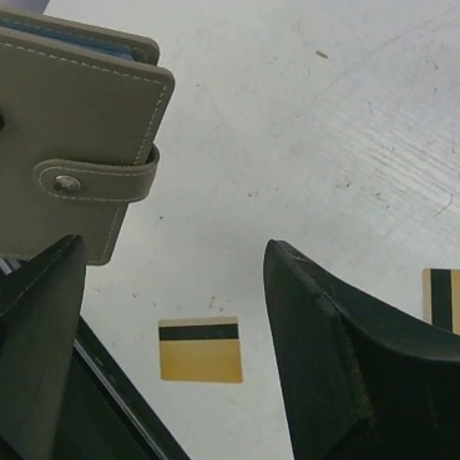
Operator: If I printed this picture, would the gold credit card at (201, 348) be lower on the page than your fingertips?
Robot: Yes.
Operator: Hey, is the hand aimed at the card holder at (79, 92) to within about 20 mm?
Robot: no
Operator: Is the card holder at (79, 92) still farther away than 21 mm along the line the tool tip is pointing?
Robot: yes
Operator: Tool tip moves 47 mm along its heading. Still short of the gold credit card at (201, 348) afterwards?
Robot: yes
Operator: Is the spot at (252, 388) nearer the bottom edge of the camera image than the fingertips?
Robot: Yes.
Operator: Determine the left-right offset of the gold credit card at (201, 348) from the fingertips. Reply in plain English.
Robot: Looks like 19 mm right.
